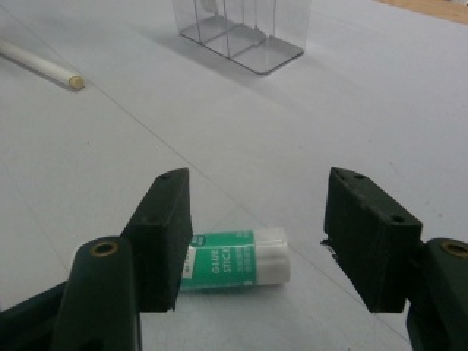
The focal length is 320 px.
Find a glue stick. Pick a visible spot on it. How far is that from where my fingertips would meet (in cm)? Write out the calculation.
Where the fingertips would meet: pixel (255, 193), depth ≈ 11.2 cm
Glue stick: pixel (234, 259), depth ≈ 13.7 cm
Ahead = object depth - fingertip depth = 13.7 - 11.2 = 2.5 cm
Right of the fingertips ≈ -0.7 cm
Down from the fingertips ≈ 3.0 cm
Distance = √(ahead² + right² + down²) = √(2.5² + (-0.7)² + 3.0²) = 4.0 cm
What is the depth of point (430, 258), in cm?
6.5
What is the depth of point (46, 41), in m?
0.34
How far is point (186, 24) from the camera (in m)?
0.31
